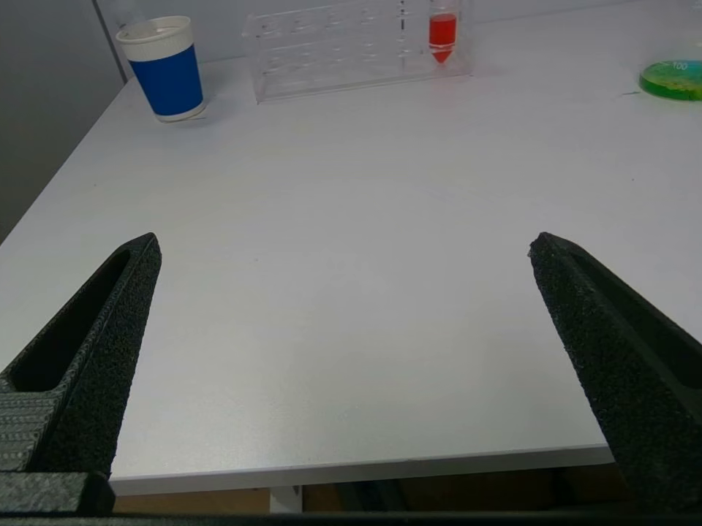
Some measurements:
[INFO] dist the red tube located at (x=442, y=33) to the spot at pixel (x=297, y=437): 446 mm.
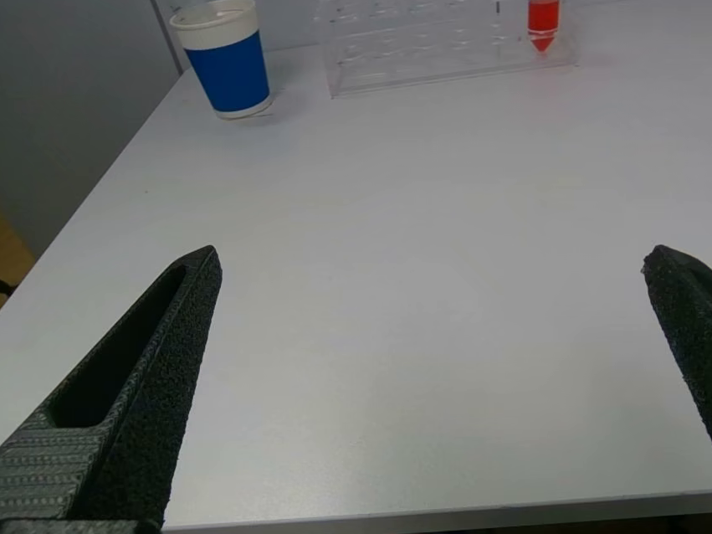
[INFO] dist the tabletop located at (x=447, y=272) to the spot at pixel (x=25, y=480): 265 mm.
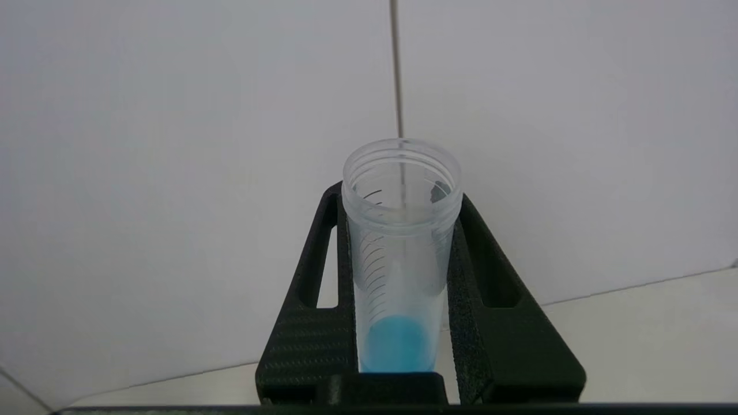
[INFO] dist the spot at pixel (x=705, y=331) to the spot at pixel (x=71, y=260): 633 mm.
